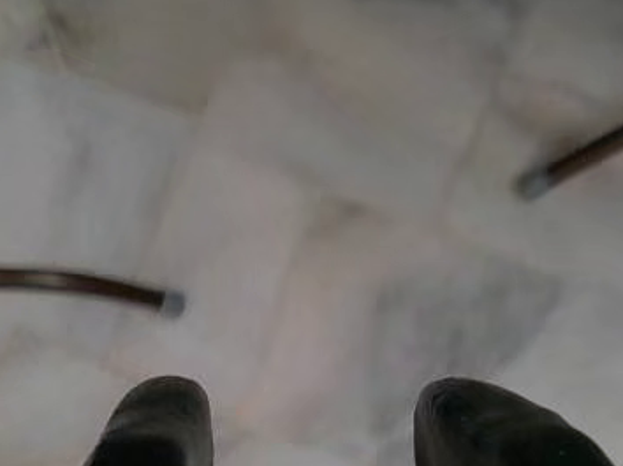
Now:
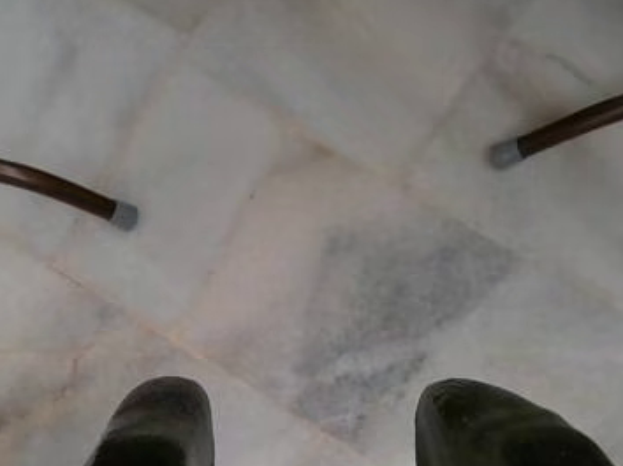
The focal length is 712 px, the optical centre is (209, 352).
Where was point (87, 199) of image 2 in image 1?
[129, 293]
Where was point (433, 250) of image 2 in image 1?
[482, 289]
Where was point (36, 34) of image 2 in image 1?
[47, 139]
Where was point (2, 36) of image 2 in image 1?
[14, 145]
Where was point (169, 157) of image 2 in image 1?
[203, 238]
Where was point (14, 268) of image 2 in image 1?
[67, 372]
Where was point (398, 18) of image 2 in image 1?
[399, 71]
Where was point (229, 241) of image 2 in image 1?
[278, 312]
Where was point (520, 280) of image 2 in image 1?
[573, 305]
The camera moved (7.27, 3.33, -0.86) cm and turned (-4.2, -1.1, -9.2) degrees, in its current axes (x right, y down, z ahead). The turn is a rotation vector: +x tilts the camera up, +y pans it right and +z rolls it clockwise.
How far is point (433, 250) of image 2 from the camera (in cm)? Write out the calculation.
Match in image 1: (482, 289)
Lens distortion: small
Corrected for the turn = (482, 289) rotated by (4.2, 1.1, 9.2) degrees = (511, 282)
Shift in x = 511 - 433 = 78 px
Pixels from centre = 511 - 209 = 302 px
Depth = (focal length · move right - pixels from centre · move ahead) / shift = (712 · 7.27 - 302 · (-0.86)) / 78 = (5176.24 - (-259.72)) / 78 = 5435.96 / 78 = 69.7 cm
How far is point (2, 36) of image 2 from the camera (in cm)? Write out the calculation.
Match in image 1: (14, 145)
Lens distortion: small
Corrected for the turn = (14, 145) rotated by (4.2, 1.1, 9.2) degrees = (64, 60)
Shift in x = 64 - 2 = 62 px
Pixels from centre = 64 - 209 = -145 px
Depth = (focal length · move right - pixels from centre · move ahead) / shift = (712 · 7.27 - (-145) · (-0.86)) / 62 = (5176.24 - 124.7) / 62 = 5051.54 / 62 = 81.5 cm
